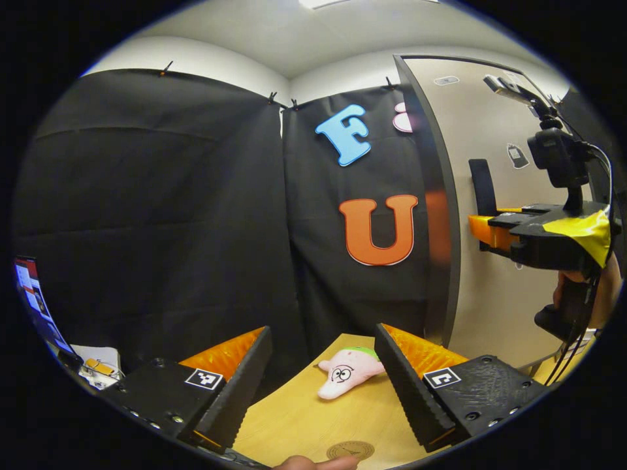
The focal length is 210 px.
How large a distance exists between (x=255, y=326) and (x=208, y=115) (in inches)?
38.86

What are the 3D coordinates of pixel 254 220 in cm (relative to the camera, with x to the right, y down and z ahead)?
(-23.1, -6.5, 78.0)

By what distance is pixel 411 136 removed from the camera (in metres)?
0.695

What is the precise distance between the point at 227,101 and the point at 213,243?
0.698 metres

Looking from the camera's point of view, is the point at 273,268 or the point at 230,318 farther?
the point at 273,268

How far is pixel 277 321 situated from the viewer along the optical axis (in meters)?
0.796

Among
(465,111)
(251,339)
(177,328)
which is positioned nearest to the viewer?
(251,339)

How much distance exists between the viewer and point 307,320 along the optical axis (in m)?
0.880

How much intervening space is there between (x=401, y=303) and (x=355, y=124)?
0.879 meters

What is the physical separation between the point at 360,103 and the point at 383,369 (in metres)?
1.176

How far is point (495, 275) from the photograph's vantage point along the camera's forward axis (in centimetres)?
21.1

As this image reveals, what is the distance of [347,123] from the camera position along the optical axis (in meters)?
0.817

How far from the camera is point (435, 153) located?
0.851ft

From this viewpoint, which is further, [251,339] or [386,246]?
[386,246]

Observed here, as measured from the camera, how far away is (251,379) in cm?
8.3

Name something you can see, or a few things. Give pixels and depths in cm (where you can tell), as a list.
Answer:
- screen [32, 294]
- wooden table [296, 417]
- pink plush toy [346, 378]: 38.6 cm
- round brown coaster [351, 450]

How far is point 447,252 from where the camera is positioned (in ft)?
0.887

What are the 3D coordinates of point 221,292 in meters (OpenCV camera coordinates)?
(-0.343, 0.236, 0.681)
